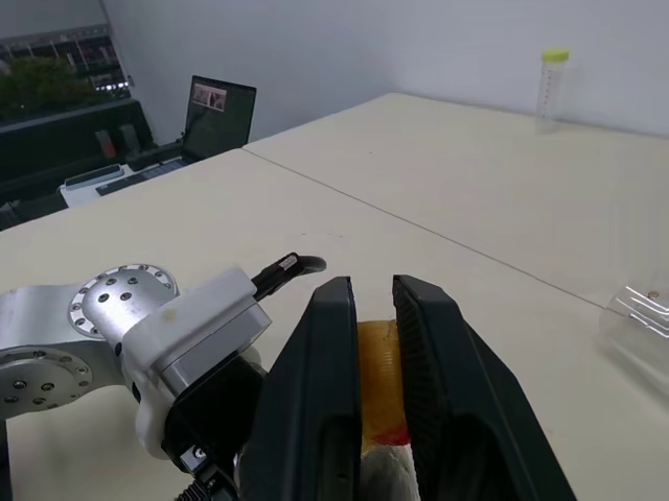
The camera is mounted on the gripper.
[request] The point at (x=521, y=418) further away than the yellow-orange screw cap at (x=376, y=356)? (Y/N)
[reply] N
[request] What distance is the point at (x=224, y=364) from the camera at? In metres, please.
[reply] around 0.158 metres
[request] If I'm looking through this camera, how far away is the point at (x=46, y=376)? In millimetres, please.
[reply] around 199 millimetres
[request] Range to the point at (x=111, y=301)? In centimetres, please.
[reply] around 20.2 centimetres
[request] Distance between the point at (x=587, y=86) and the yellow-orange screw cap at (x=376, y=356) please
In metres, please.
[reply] around 0.644 metres
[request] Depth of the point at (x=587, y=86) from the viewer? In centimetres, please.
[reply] around 56.7 centimetres
